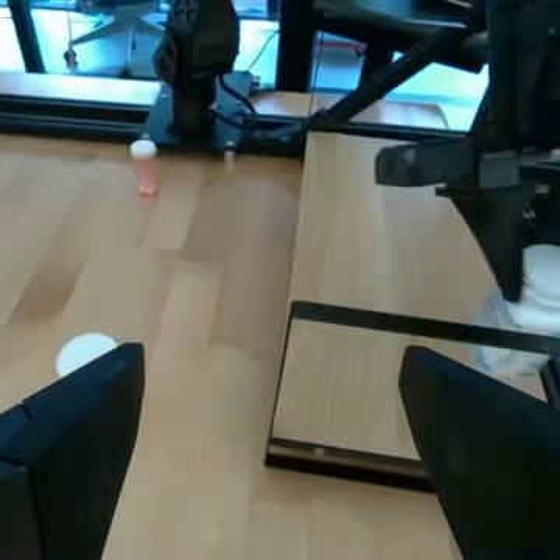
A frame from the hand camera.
(1) what is distance of the white bottle at <557, 280> to the camera
In inches, please.
Solution: Approximately 11.1 inches.
(2) is the white bottle at <557, 280> more right than the gripper fingers
(Y/N)
Solution: Y.
